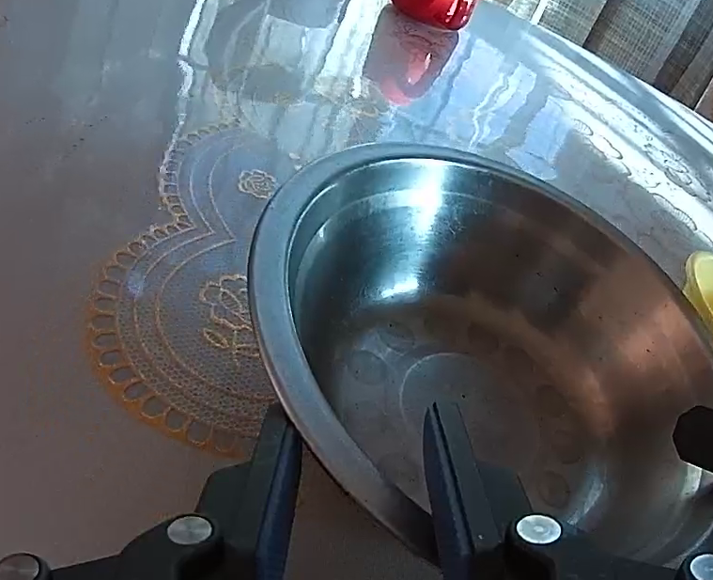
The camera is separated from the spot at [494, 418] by 196 millimeters.
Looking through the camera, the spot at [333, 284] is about 185 millimeters away.
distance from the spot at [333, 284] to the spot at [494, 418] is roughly 74 millimeters
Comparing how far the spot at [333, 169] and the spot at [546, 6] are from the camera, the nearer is the spot at [333, 169].
